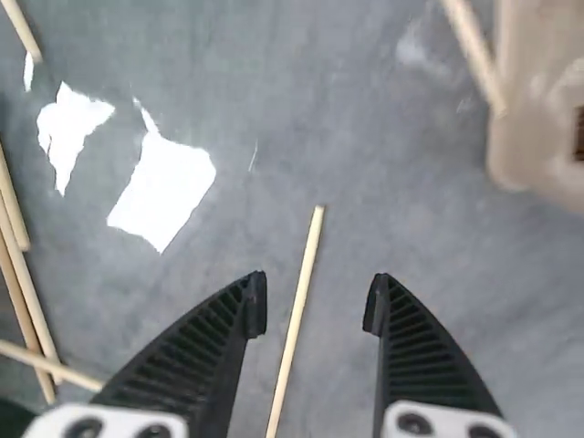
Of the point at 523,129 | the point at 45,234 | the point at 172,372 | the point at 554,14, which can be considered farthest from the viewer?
the point at 45,234

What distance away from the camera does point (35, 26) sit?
0.187 meters

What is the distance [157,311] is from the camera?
0.784ft

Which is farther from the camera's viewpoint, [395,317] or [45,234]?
[45,234]

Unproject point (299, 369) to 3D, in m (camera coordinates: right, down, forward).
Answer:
(0.008, 0.095, 0.254)

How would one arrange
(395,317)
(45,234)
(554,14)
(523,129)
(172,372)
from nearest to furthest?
(172,372)
(395,317)
(554,14)
(523,129)
(45,234)

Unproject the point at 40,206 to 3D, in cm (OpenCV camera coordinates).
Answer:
(-12.8, -0.4, 21.7)

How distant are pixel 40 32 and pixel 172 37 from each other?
6.0 centimetres

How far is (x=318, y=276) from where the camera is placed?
232 millimetres

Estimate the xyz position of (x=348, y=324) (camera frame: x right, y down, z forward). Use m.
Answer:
(0.036, 0.065, 0.244)

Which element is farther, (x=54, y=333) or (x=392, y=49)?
(x=54, y=333)

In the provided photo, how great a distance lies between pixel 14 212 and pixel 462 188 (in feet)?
0.758

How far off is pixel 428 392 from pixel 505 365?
0.687 ft

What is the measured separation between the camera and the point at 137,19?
0.186m

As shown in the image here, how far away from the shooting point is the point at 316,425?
27.0 cm

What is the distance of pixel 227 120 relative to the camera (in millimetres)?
202

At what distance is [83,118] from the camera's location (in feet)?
0.659

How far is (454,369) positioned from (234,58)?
0.519 ft

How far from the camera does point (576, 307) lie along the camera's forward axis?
0.797 ft

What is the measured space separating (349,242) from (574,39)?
0.130 meters

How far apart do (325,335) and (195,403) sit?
6.81 inches

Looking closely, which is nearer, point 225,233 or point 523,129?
point 523,129

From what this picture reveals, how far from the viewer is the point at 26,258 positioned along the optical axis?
0.226 m
